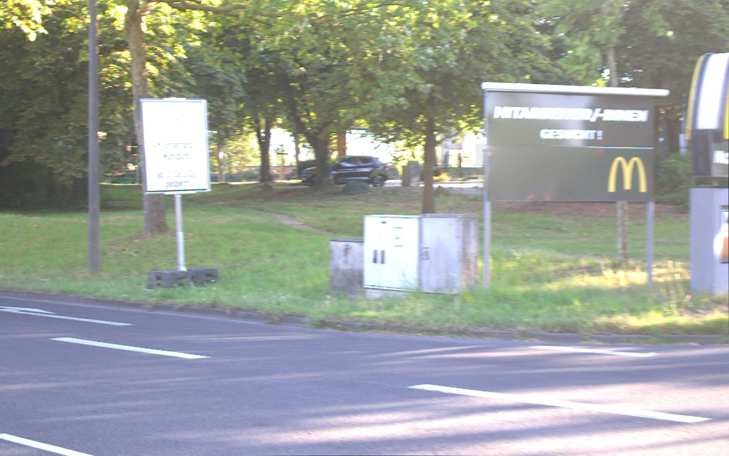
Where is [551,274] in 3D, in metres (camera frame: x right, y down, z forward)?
(2.95, 0.78, 20.31)

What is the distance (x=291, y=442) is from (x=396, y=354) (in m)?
5.45

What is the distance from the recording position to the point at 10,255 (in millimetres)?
30259

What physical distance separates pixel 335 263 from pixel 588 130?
698 cm

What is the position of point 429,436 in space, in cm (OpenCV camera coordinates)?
(46, 144, 885)

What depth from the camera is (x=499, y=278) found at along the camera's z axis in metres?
20.3

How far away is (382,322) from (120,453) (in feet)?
29.0

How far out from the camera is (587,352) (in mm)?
14263

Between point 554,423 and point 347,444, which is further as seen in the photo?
point 554,423

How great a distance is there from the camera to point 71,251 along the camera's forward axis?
2919 centimetres

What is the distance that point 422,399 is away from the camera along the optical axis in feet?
35.0

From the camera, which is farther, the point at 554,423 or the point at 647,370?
the point at 647,370

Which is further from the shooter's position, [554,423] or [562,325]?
[562,325]

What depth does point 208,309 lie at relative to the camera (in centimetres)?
1965

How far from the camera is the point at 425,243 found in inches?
734

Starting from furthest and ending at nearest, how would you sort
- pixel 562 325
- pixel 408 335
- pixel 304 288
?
pixel 304 288, pixel 408 335, pixel 562 325

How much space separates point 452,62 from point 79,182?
22973mm

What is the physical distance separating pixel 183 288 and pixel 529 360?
28.8 feet

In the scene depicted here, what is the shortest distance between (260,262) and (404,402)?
14.4m

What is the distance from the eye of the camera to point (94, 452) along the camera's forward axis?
8.36 metres

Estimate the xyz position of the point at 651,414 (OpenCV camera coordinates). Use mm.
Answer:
(2174, 1422, 9765)

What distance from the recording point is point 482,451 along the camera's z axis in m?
8.36

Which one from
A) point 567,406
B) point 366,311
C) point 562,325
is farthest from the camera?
point 366,311
